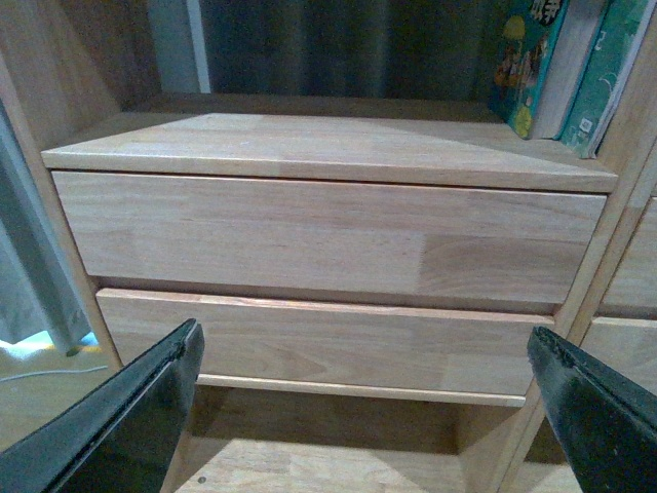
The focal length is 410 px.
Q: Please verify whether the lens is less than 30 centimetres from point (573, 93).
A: no
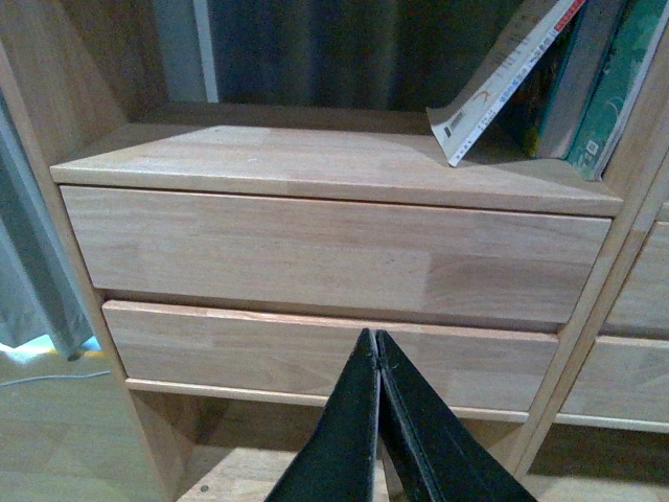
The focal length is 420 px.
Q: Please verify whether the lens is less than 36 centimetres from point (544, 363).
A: no
